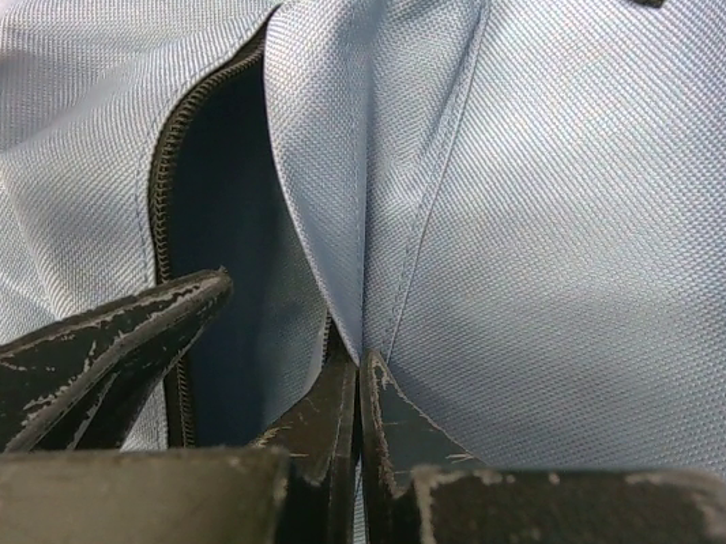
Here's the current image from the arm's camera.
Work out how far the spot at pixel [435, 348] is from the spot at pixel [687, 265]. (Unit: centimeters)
Roughly 6.0 cm.
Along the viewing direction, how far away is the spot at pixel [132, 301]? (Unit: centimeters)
9.7 cm, roughly.
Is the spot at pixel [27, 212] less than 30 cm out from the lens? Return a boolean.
True
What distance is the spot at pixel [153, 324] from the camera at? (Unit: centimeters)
It's roughly 9.8 cm from the lens.
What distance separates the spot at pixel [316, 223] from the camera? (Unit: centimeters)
Roughly 12.5 cm.
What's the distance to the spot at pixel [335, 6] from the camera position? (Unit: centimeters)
It's about 12.5 cm away.
